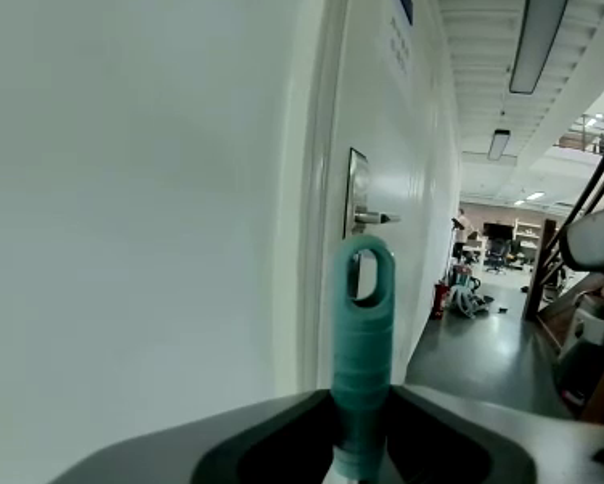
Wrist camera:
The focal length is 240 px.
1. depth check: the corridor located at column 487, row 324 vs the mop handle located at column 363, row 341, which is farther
The corridor.
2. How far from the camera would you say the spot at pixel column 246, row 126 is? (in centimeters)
It's about 25.7 cm away.
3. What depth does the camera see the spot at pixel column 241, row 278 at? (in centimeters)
Close to 27.8 cm.
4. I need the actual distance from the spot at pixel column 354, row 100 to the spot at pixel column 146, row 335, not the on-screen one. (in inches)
My estimate is 18.6 in.
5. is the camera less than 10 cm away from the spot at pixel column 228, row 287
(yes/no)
no
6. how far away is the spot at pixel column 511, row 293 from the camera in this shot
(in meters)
That's 2.759 m.
